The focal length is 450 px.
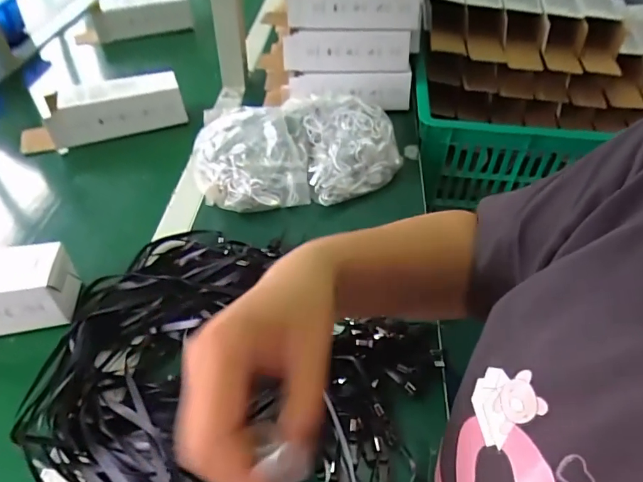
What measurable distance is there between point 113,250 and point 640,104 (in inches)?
34.07

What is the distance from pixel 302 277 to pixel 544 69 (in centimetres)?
66.6

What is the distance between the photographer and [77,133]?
68.4 cm

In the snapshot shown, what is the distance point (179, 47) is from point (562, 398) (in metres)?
1.01

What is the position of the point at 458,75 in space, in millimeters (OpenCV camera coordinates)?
(233, -282, 763)

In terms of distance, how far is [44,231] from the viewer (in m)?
0.55

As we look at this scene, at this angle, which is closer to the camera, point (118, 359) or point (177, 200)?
point (118, 359)

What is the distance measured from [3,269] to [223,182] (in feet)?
0.82

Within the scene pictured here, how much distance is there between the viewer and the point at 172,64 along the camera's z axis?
1008mm

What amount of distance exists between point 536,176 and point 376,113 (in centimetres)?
27.1

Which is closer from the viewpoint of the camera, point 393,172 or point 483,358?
point 483,358

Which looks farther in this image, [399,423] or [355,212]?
[355,212]

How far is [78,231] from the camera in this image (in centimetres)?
55.0

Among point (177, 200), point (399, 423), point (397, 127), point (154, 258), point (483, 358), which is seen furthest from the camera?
point (397, 127)

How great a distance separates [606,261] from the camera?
212mm

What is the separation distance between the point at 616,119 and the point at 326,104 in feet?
1.76

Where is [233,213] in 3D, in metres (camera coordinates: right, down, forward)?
(-0.112, -0.035, 0.568)

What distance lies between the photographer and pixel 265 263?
50.2cm

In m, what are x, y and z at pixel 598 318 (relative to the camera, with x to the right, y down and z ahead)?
(0.127, 0.035, 0.205)

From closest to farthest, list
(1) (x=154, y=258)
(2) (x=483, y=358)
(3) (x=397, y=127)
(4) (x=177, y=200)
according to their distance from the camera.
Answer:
(2) (x=483, y=358)
(1) (x=154, y=258)
(4) (x=177, y=200)
(3) (x=397, y=127)

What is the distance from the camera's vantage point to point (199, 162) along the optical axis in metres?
0.60

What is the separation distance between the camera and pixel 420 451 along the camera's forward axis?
0.38m

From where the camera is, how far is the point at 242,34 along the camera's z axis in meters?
0.81
